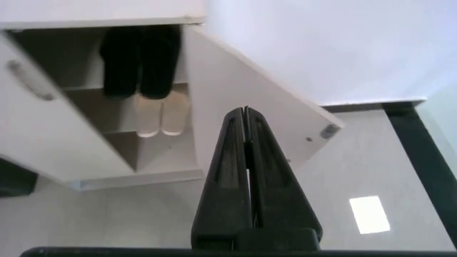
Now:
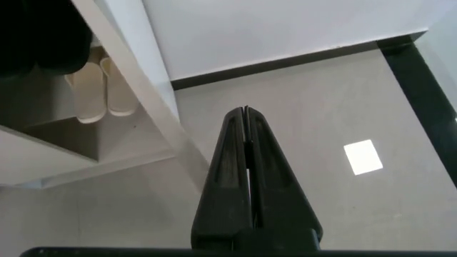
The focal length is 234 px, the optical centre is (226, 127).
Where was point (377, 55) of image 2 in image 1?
[381, 115]
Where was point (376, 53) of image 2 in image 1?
[381, 113]
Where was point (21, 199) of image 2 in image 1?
[64, 196]
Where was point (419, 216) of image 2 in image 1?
out of view
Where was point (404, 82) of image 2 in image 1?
[406, 141]
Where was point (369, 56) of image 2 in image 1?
[375, 115]
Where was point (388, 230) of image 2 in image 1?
out of view
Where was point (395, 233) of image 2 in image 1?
out of view
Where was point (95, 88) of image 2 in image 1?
[154, 112]
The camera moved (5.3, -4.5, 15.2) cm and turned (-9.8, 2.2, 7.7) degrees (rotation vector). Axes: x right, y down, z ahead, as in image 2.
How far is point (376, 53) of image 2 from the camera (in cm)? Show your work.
Match in image 1: (381, 113)
Lens distortion: small
Without the rotation = (381, 113) rotated by (9.8, -2.2, -7.7) degrees = (367, 52)
Parallax in x = 367 - 376 = -9 px, too small to triangulate
Estimated depth ≈ 106.0 cm
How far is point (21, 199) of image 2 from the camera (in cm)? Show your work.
Match in image 1: (64, 196)
Lens distortion: small
Without the rotation = (64, 196) rotated by (9.8, -2.2, -7.7) degrees = (66, 177)
Parallax in x = 66 - 21 = 45 px
Pixels from centre = 66 - 226 = -160 px
Depth = (focal length · move right - pixels from centre · move ahead) / parallax = (234 · 5.3 - (-160) · 15.2) / 45 = (1240.2 - (-2432)) / 45 = 3672.2 / 45 = 81.6 cm
